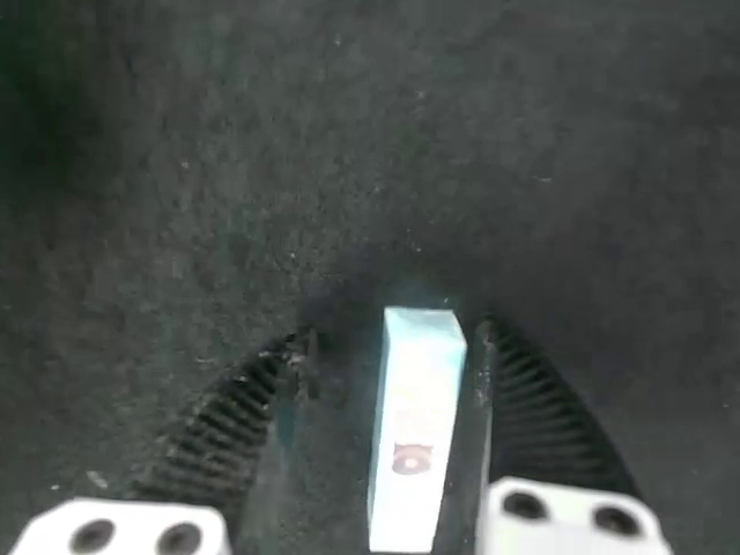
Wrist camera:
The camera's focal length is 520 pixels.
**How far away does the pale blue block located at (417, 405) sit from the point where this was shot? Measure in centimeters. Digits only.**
11.4

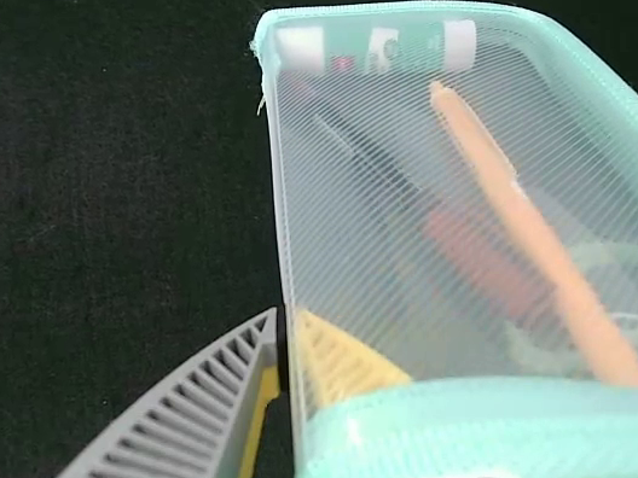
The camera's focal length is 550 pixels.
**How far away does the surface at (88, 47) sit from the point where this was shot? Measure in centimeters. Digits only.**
20.8

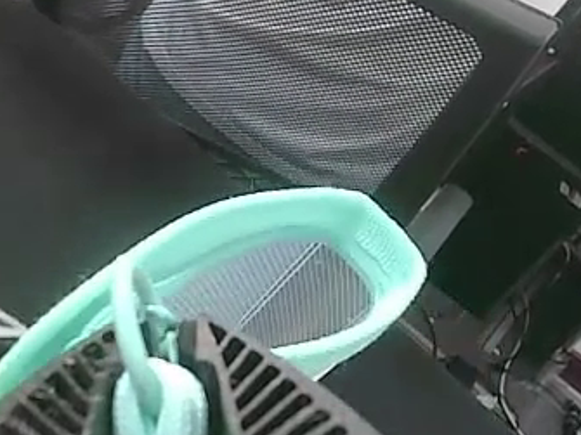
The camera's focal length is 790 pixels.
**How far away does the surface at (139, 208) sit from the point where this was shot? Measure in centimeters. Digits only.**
50.9

